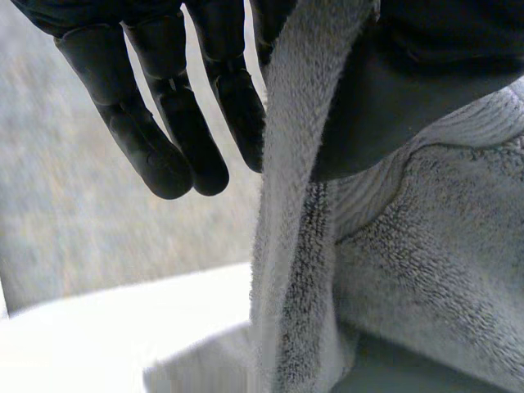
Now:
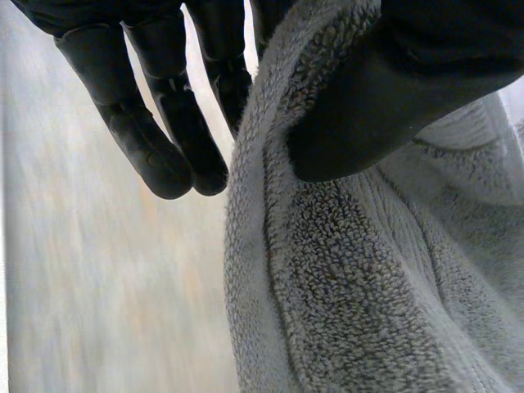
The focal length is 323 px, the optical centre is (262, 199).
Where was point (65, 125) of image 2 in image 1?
out of view
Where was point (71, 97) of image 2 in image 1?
out of view
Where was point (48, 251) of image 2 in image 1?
out of view
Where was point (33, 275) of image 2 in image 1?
out of view
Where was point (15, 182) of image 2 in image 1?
out of view
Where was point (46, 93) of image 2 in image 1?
out of view
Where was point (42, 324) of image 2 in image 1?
out of view
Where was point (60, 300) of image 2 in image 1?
out of view
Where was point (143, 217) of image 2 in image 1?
out of view
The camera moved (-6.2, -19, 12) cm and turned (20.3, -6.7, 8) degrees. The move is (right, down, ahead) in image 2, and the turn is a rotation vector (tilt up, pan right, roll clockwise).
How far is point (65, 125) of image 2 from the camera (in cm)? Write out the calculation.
Match in image 1: out of view, so can't triangulate
Estimated depth ≈ 56.0 cm
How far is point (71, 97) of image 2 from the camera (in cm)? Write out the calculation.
Match in image 1: out of view, so can't triangulate
Estimated depth ≈ 57.5 cm
